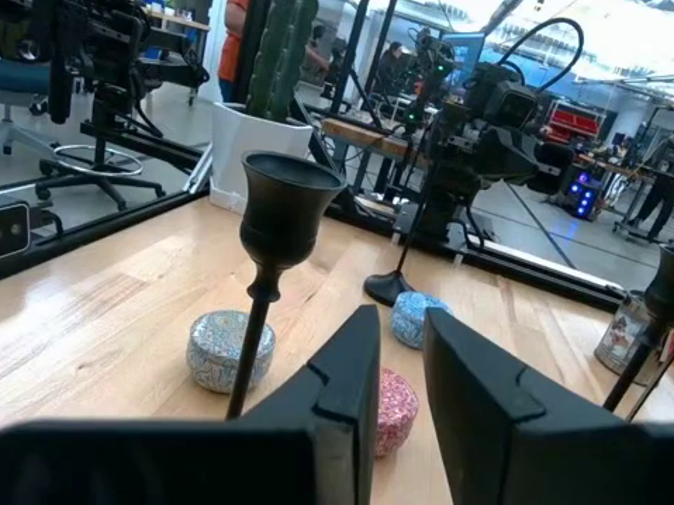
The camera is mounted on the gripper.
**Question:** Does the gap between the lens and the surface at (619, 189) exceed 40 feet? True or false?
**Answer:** False

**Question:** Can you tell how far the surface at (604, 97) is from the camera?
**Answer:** 16.9 feet

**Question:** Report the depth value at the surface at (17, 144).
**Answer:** 9.6 feet

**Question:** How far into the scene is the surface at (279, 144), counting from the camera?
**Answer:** 2.1 feet

